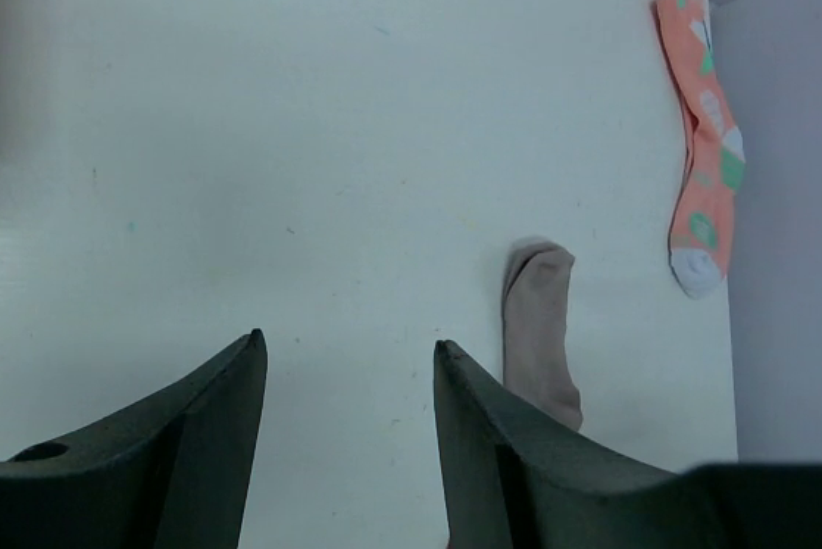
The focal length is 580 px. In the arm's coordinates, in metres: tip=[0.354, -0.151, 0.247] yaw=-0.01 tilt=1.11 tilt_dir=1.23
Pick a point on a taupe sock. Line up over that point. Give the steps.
Taupe sock: pixel (538, 330)
Going straight down, the gripper lands at: (144, 351)
Error right in the image ≈ 0.333 m
Error up in the image ≈ 0.024 m
Image right, in the arm's axes = (cos(yaw), sin(yaw)) = (cos(-0.01), sin(-0.01)) = (1.000, -0.010)
Image up, in the arm's axes = (-sin(yaw), cos(yaw)) = (0.010, 1.000)
Move = error right × image right + error up × image up = 0.333 × (1.000, -0.010) + 0.024 × (0.010, 1.000) = (0.333, 0.021) m
Target = tip + move = (0.354, -0.151) + (0.333, 0.021) = (0.687, -0.130) m
Length of the move = √(0.333² + 0.021²) = 0.334 m
Lined up before moving (within 0.02 m)? 0.334 ≥ 0.02, so no
